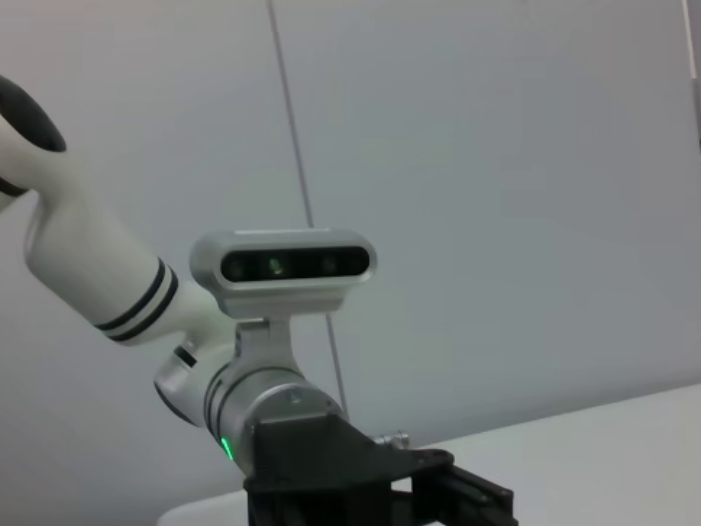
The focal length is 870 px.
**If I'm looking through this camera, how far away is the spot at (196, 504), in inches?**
Estimated at 33.5 in.

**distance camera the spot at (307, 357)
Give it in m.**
The depth is 0.875 m.

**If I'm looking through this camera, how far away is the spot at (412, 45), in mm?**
Roughly 844 mm from the viewpoint.

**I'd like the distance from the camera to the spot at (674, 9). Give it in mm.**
The depth is 871 mm.

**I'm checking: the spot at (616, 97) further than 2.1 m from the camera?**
no

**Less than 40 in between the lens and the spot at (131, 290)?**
yes

